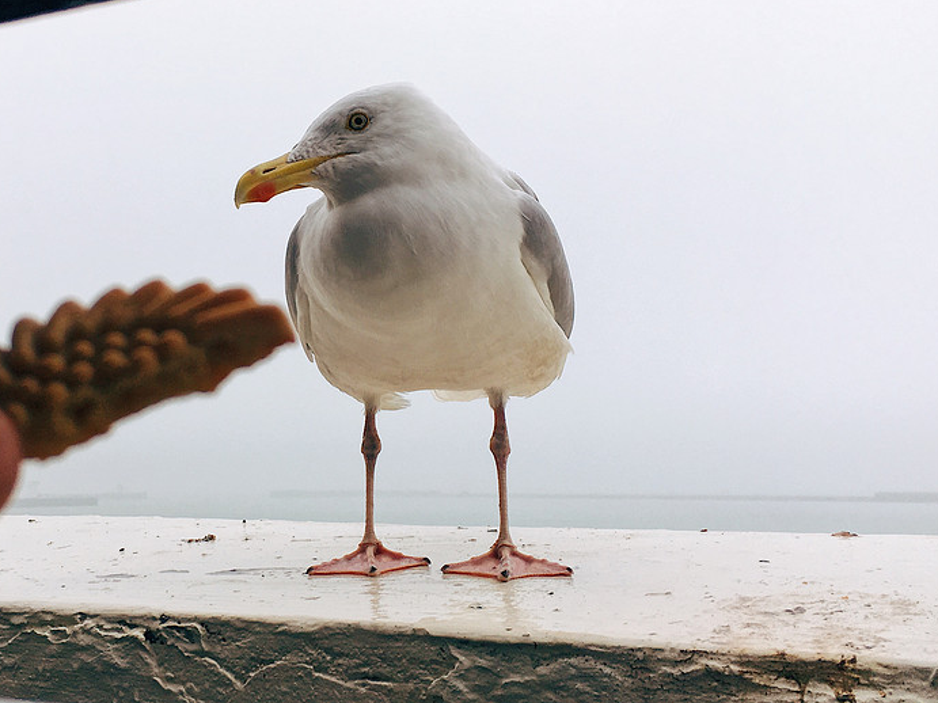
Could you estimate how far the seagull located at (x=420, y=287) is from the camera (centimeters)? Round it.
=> 61 centimeters
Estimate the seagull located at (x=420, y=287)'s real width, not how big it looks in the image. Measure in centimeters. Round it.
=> 15 centimeters
